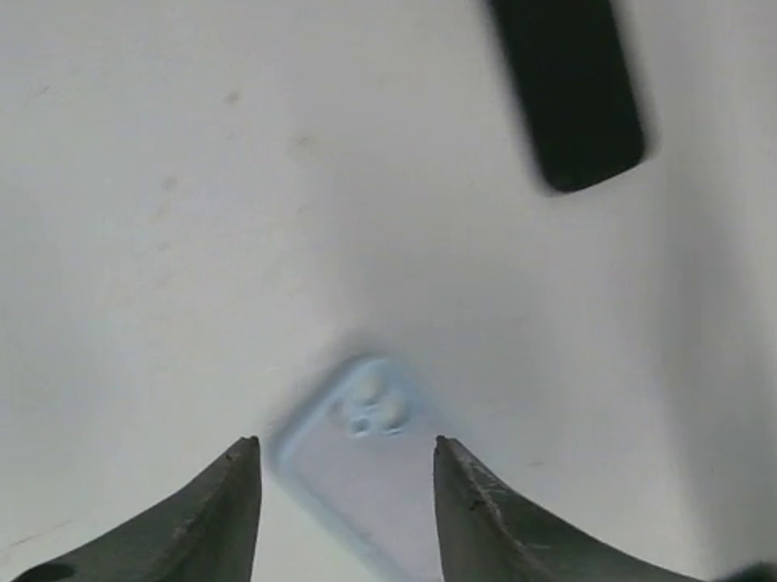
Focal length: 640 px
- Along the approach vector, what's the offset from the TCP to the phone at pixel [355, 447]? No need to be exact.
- Roughly 0.09 m
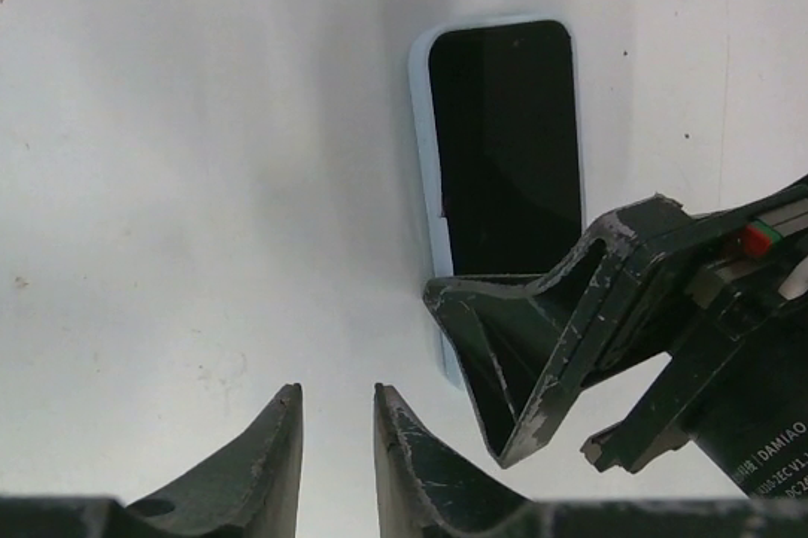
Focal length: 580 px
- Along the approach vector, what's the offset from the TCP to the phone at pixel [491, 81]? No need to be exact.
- Roughly 0.13 m
